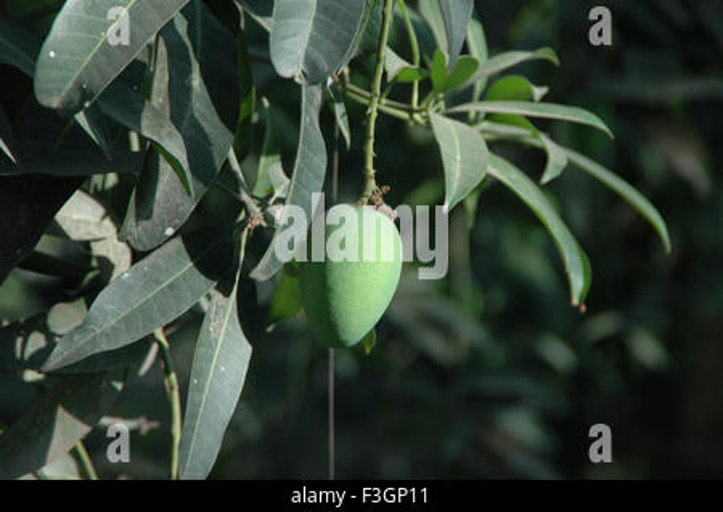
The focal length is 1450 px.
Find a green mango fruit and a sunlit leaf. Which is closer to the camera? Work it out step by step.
Green mango fruit: pixel (351, 275), depth ≈ 95.5 cm
Sunlit leaf: pixel (537, 111), depth ≈ 109.6 cm
Compare the depths: 95.5 < 109.6
Closer to the camera: green mango fruit
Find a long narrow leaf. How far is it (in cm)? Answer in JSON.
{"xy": [214, 381], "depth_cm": 93.8}
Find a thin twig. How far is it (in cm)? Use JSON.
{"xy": [172, 398], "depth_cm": 107.5}
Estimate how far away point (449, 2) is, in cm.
92.7
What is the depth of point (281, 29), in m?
0.878
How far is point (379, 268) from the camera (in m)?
0.969
